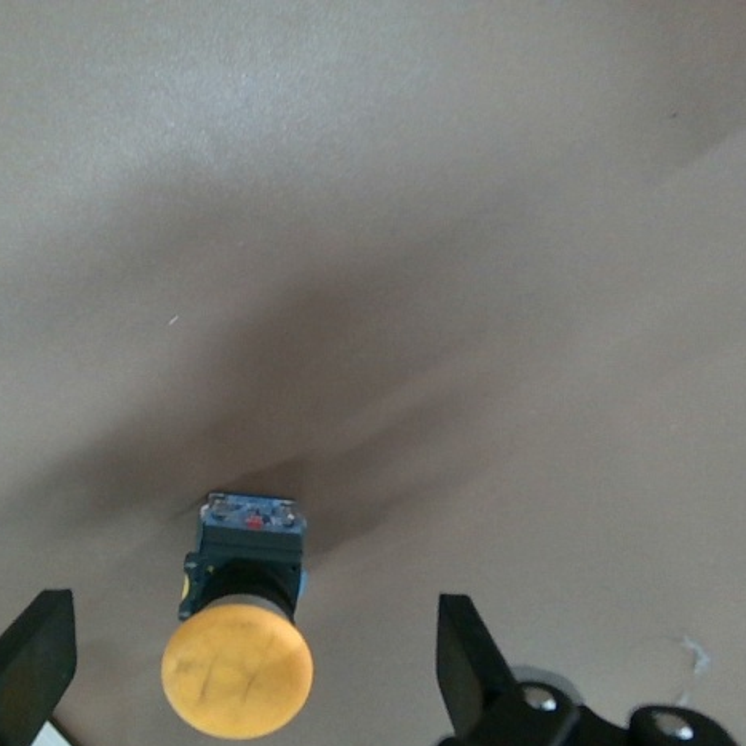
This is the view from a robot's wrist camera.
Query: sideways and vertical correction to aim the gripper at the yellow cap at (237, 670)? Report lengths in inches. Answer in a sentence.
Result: Before approaching the yellow cap at (237, 670), the arm must first move 0.2 in left and 0.3 in down.
